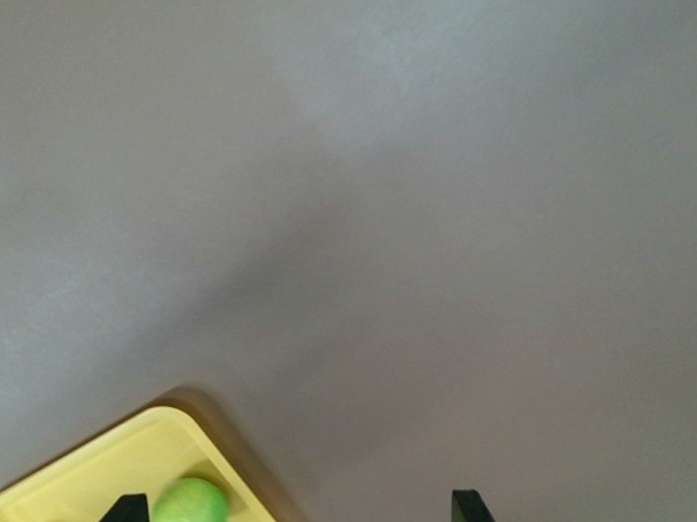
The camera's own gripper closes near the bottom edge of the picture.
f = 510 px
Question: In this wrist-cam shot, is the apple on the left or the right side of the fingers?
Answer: left

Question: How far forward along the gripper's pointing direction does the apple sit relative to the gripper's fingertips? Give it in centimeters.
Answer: 34.7

